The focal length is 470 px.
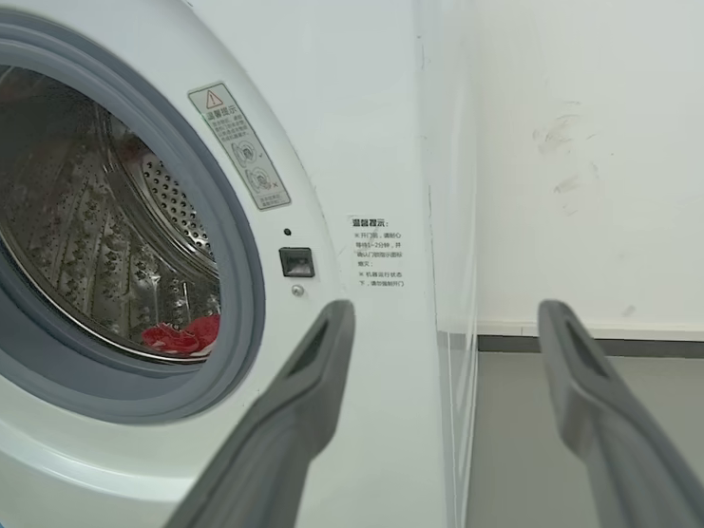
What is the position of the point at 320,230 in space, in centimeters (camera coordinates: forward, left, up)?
(33.0, 2.0, 2.3)

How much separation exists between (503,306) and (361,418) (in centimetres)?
67.8

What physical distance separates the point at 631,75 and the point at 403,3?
2.232 ft

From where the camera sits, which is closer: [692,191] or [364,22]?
[364,22]

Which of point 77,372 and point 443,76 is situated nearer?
point 443,76

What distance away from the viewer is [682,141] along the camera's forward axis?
732 millimetres

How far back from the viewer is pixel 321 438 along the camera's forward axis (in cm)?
9.0

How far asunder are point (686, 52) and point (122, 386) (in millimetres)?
912

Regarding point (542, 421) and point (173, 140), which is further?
point (542, 421)

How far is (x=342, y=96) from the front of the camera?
0.27m

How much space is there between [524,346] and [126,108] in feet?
2.88

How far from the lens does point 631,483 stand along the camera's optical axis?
0.06 metres

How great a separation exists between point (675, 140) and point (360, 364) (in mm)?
738

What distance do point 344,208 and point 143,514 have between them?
0.42 m

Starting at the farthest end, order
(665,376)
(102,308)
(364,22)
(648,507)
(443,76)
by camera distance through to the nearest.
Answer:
(665,376)
(102,308)
(443,76)
(364,22)
(648,507)

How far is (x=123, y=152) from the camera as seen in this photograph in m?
0.83

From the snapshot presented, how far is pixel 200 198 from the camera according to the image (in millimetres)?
343

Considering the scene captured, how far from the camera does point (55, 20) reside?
32.4 centimetres

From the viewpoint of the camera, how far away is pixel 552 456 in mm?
718

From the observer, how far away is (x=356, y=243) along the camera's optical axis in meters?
0.30

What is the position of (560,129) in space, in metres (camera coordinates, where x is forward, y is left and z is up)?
(0.799, -0.370, 0.243)

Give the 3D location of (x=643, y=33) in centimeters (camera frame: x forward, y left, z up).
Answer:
(69.7, -46.7, 37.7)

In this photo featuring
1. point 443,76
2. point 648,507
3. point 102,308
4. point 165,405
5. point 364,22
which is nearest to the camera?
point 648,507
